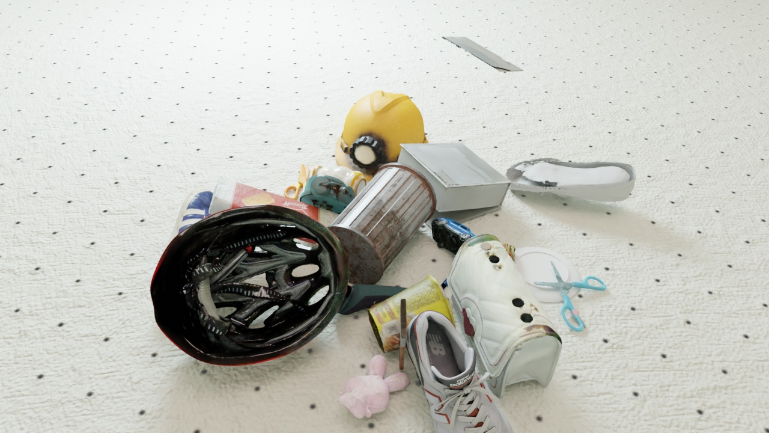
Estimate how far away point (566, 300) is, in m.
0.89
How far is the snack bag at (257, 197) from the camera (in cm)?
96.4
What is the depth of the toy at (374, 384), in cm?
74.0
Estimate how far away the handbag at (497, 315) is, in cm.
78.7
